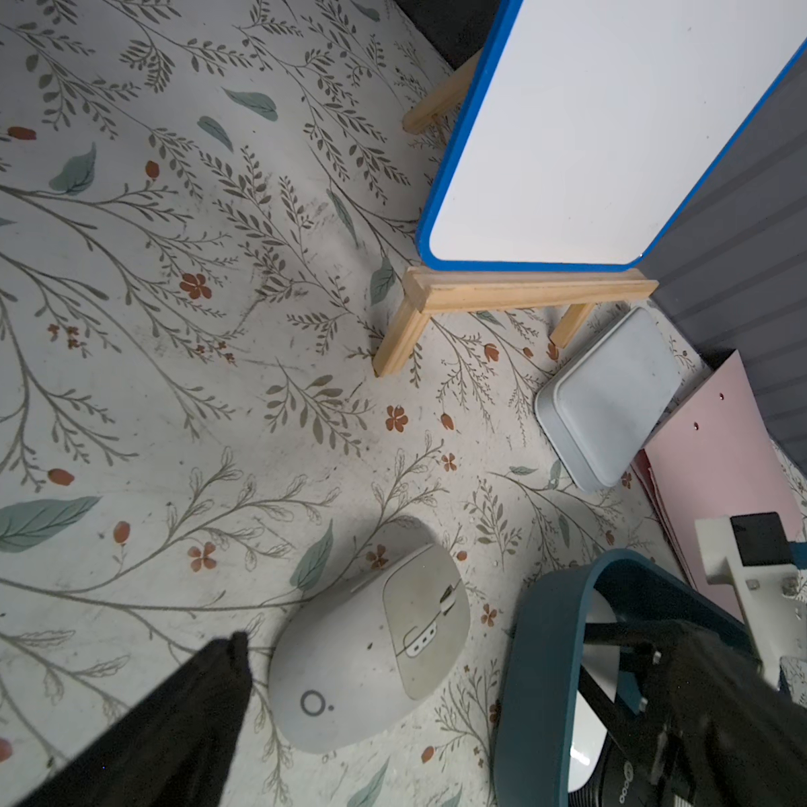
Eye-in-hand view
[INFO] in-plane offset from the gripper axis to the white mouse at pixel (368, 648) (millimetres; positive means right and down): -38, 92
